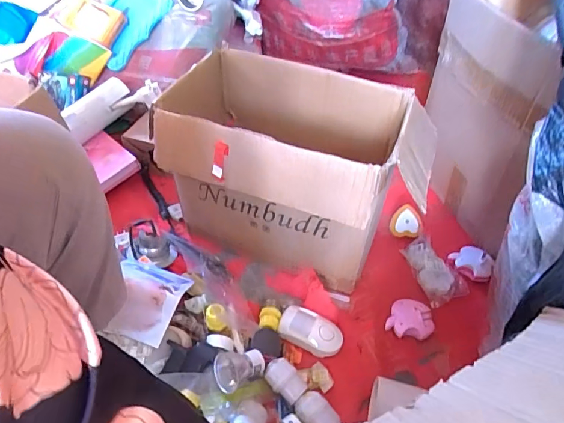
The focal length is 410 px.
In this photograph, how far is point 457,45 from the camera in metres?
0.711

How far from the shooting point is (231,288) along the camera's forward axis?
0.762 meters

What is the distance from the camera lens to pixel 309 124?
2.482 feet

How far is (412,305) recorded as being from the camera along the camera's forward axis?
72.0cm

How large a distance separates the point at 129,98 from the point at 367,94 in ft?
1.843

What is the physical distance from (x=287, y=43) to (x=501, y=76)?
68.5 centimetres

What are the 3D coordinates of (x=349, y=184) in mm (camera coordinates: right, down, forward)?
(90, -36, 546)

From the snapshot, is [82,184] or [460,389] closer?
[82,184]

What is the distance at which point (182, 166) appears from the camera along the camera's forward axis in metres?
0.645

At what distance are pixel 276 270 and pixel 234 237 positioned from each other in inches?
4.09

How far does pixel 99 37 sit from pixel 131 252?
64.0cm

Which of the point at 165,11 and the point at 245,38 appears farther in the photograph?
the point at 245,38

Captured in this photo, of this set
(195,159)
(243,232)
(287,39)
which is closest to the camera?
(195,159)

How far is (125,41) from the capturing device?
1.022 meters

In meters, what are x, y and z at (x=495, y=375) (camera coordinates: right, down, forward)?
(0.208, 0.160, 0.398)

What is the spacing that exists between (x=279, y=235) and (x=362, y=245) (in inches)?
5.64

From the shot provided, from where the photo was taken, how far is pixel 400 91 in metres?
0.643

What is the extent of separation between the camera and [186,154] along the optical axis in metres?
0.629

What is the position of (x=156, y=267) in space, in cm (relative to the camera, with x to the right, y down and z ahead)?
(-22.6, 10.1, 73.3)

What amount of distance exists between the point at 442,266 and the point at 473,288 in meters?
0.071

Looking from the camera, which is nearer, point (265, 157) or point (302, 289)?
point (265, 157)

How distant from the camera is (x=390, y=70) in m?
1.240

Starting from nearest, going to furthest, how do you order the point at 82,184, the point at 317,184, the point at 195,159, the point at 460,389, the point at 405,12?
the point at 82,184 < the point at 460,389 < the point at 317,184 < the point at 195,159 < the point at 405,12
